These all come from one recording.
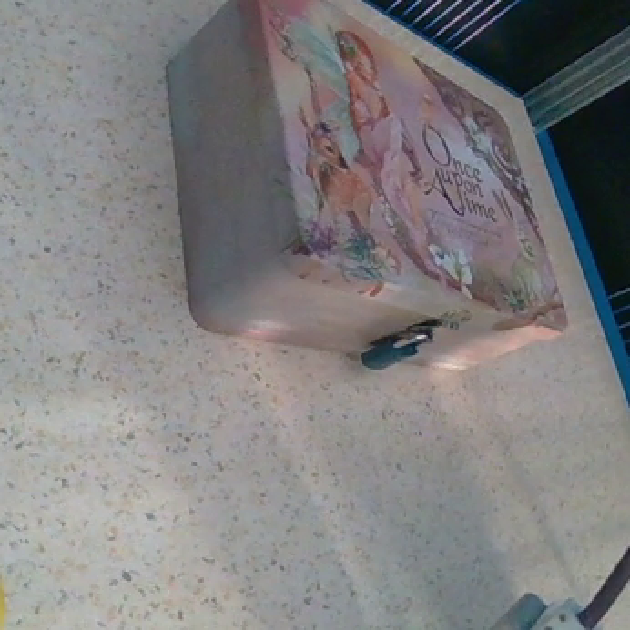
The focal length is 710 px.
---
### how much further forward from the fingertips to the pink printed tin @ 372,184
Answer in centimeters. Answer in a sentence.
The remaining forward travel before the fingers are even with the pink printed tin @ 372,184 is 28.4 centimeters.

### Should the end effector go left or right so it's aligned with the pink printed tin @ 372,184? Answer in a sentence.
Measured against the claw, the pink printed tin @ 372,184 lies right.

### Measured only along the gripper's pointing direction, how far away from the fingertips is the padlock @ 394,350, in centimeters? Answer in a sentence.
The forward offset of the padlock @ 394,350 from the gripper's fingertips along the gripper's axis is 28.7 centimeters.

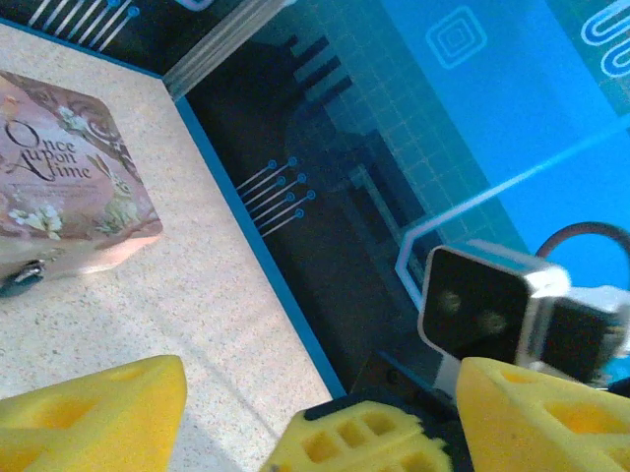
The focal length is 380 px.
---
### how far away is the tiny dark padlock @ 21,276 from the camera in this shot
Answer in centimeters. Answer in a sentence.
Seen from the camera, the tiny dark padlock @ 21,276 lies at a depth of 30.7 centimeters.

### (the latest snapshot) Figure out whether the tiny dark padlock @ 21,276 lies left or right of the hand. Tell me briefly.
The tiny dark padlock @ 21,276 lies to the gripper's left.

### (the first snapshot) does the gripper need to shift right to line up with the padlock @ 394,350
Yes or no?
Yes

